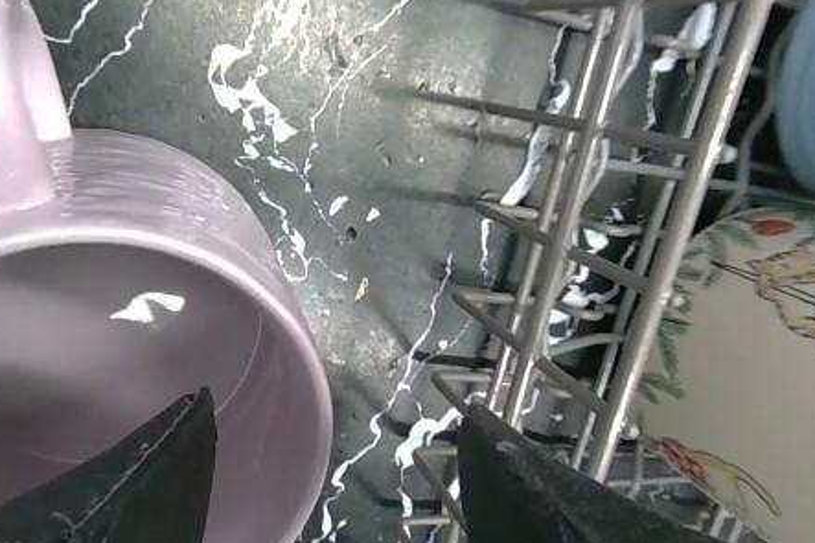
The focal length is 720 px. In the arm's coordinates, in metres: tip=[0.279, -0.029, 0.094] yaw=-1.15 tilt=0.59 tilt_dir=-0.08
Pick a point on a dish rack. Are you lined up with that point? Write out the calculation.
Dish rack: pixel (683, 179)
Where the gripper would land: (332, 413)
Gap right in the image ≈ 0.064 m
Gap up in the image ≈ 0.047 m
Image right, in the arm's axes = (cos(yaw), sin(yaw)) = (cos(-1.15), sin(-1.15)) = (0.408, -0.913)
Image up, in the arm's axes = (-sin(yaw), cos(yaw)) = (0.913, 0.408)
Move = gap right · image right + gap up · image up = 0.064 · (0.408, -0.913) + 0.047 · (0.913, 0.408) = (0.069, -0.039) m
Target = tip + move = (0.279, -0.029) + (0.069, -0.039) = (0.348, -0.068) m
Length of the move = √(0.069² + (-0.039)²) = 0.079 m
Lined up (within 0.02 m)? 0.079 ≥ 0.02, so no
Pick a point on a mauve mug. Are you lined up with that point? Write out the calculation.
Mauve mug: pixel (87, 278)
Where the gripper would land: (332, 413)
Gap right in the image ≈ -0.048 m
Gap up in the image ≈ 0.012 m
Image right, in the arm's axes = (cos(yaw), sin(yaw)) = (cos(-1.15), sin(-1.15)) = (0.408, -0.913)
Image up, in the arm's axes = (-sin(yaw), cos(yaw)) = (0.913, 0.408)
Move = gap right · image right + gap up · image up = -0.048 · (0.408, -0.913) + 0.012 · (0.913, 0.408) = (-0.009, 0.049) m
Target = tip + move = (0.279, -0.029) + (-0.009, 0.049) = (0.270, 0.020) m
Length of the move = √((-0.009)² + 0.049²) = 0.050 m
Lined up (within 0.02 m)? 0.050 ≥ 0.02, so no
